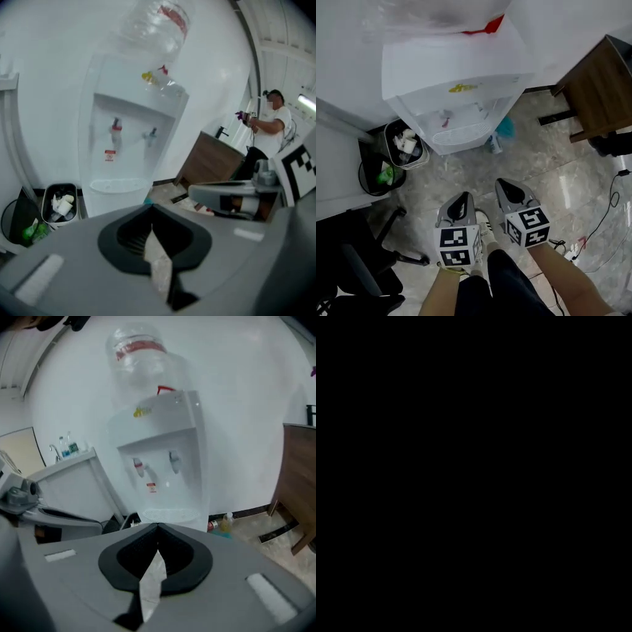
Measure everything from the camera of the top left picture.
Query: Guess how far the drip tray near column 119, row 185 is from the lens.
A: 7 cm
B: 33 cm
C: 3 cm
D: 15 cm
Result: B
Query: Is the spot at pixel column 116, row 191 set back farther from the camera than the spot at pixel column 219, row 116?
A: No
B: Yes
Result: A
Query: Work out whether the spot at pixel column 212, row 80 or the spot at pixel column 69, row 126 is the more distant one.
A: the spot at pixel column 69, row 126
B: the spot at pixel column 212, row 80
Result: B
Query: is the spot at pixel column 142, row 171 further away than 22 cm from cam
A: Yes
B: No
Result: A
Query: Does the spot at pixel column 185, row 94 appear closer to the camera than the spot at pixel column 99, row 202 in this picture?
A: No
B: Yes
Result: B
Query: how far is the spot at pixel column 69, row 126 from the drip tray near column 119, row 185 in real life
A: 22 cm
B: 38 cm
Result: B
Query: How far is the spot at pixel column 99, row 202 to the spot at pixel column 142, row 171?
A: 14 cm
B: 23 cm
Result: B
